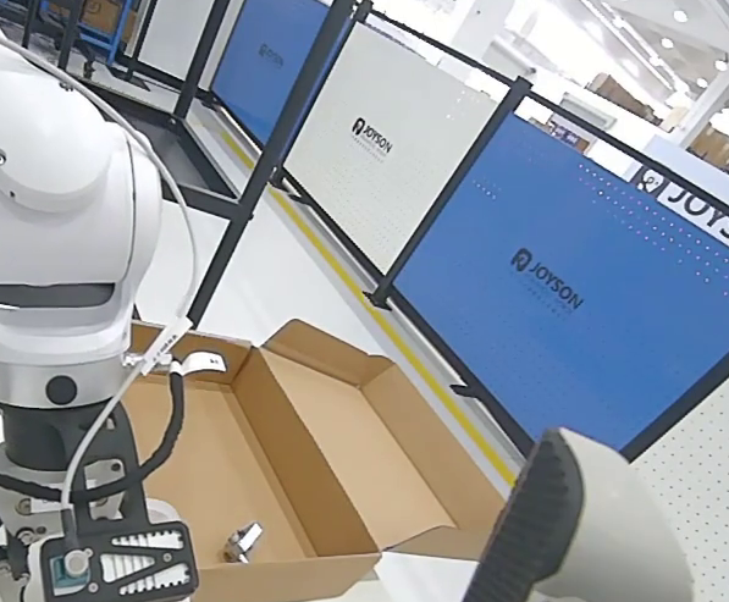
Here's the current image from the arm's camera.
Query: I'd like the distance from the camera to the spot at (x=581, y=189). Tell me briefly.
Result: Seen from the camera, the spot at (x=581, y=189) lies at a depth of 2205 mm.
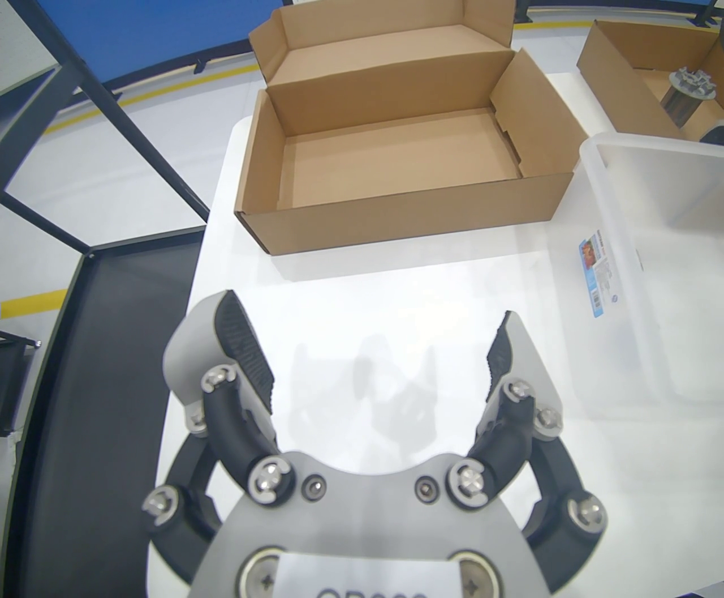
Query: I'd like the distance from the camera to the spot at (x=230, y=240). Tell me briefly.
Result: Seen from the camera, the spot at (x=230, y=240) lies at a depth of 306 mm.
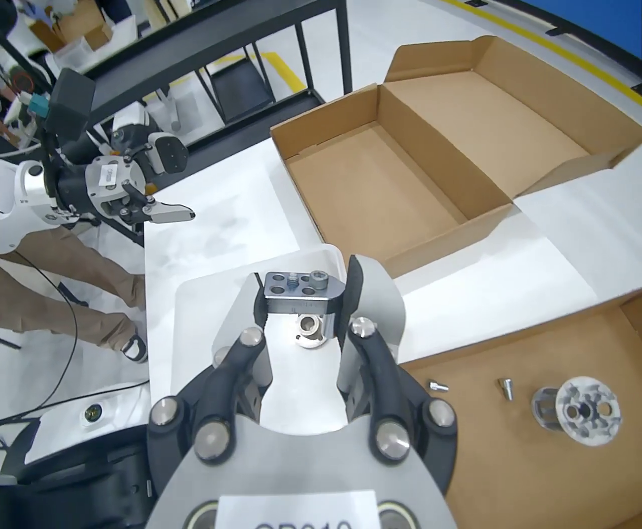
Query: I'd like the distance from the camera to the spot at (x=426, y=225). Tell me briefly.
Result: Seen from the camera, the spot at (x=426, y=225) lies at a depth of 351 mm.
